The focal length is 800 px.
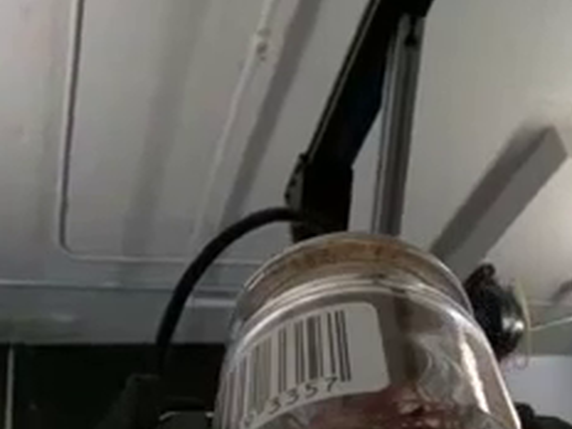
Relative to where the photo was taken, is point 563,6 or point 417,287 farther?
point 563,6

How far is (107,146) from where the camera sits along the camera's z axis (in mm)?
2608

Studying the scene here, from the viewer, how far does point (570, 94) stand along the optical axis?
9.151 feet

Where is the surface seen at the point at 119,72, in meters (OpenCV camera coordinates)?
(-0.480, -0.402, 2.370)

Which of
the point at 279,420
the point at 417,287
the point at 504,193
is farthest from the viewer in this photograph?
the point at 504,193

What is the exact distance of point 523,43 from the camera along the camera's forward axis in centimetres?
258.1

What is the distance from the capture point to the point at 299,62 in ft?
7.939

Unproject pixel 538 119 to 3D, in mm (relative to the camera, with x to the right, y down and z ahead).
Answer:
(891, -328, 2865)

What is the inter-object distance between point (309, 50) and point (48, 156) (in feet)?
2.989

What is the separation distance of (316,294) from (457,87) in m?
2.688

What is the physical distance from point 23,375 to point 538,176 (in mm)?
2287

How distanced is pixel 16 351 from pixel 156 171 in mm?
1297

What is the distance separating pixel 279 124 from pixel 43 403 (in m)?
1.670

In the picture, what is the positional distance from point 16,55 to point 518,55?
1532 millimetres

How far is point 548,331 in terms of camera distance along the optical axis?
3.632m

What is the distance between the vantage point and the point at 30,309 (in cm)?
332.6

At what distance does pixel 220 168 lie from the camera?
275.2 cm

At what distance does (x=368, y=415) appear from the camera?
0.086 m

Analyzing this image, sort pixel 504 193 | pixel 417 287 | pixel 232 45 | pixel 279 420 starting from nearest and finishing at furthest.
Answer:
pixel 279 420 < pixel 417 287 < pixel 232 45 < pixel 504 193

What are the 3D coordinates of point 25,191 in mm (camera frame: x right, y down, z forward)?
(-880, -74, 2734)

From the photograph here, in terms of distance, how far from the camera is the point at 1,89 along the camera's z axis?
93.56 inches

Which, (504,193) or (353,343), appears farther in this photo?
(504,193)

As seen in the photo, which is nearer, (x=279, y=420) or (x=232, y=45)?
(x=279, y=420)
